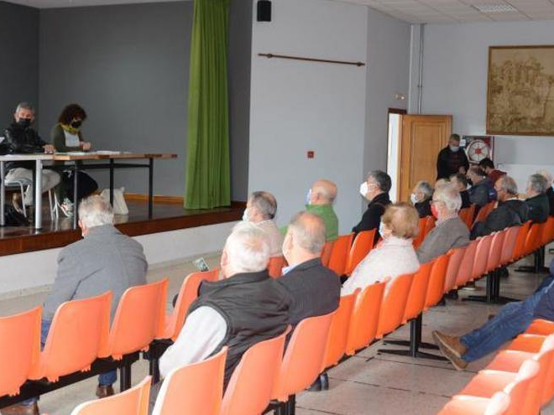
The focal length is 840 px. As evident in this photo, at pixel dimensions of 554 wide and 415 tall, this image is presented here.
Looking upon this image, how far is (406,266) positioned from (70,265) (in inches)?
83.3

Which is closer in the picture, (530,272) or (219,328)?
(219,328)

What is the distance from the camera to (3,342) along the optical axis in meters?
3.40

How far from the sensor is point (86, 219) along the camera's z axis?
14.8ft

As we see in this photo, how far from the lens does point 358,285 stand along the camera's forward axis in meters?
5.34

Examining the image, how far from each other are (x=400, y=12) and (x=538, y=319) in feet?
29.5

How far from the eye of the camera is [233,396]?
3.12 m

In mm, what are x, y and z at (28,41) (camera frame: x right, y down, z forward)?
(-4235, -2839, 14395)

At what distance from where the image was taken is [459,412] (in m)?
3.17

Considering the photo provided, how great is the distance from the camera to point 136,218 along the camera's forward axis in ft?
33.5

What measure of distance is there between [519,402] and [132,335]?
7.09 ft

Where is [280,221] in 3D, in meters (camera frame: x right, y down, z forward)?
(0.06, 0.22, 12.74)

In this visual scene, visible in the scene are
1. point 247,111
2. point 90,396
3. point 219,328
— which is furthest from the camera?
point 247,111

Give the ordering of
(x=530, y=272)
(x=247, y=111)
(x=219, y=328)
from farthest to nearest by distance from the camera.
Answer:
1. (x=247, y=111)
2. (x=530, y=272)
3. (x=219, y=328)

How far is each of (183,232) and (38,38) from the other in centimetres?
595

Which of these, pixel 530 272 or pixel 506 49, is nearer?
pixel 530 272

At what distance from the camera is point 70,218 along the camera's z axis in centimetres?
995

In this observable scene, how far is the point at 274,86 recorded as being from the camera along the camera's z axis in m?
12.4

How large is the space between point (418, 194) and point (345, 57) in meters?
4.73

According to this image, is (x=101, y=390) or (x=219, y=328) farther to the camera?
(x=101, y=390)

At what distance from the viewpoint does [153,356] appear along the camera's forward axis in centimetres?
451

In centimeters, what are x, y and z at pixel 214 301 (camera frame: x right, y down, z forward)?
(-24, 36, 318)

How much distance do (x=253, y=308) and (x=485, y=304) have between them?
5.08 metres
